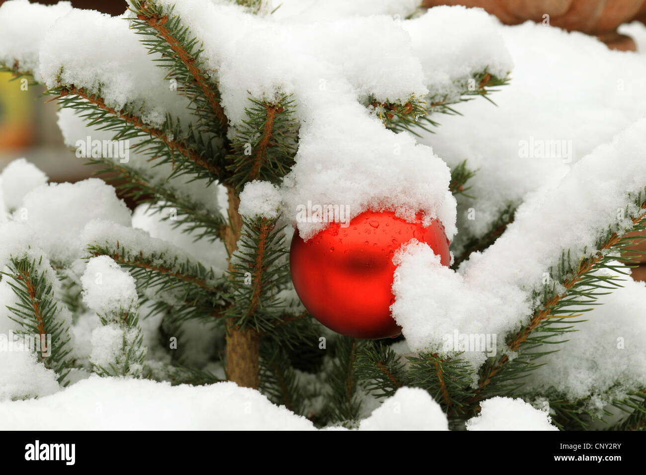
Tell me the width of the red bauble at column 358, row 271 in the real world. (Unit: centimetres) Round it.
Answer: About 6 centimetres.
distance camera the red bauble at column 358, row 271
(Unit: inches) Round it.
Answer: About 12 inches.
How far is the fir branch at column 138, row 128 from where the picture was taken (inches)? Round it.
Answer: About 13 inches.
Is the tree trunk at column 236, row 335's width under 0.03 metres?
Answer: Yep.
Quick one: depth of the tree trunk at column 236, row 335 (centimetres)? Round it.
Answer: About 38 centimetres.
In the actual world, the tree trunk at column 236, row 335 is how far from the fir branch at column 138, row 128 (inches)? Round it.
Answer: About 4 inches.
